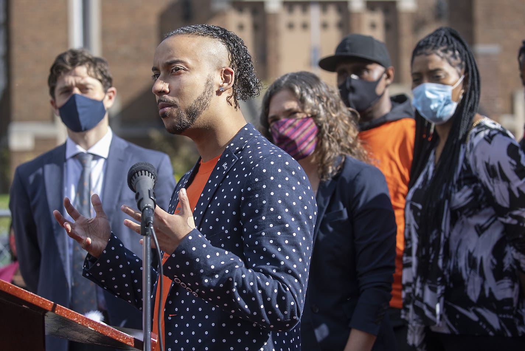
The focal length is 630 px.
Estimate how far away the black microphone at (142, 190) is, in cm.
196.7
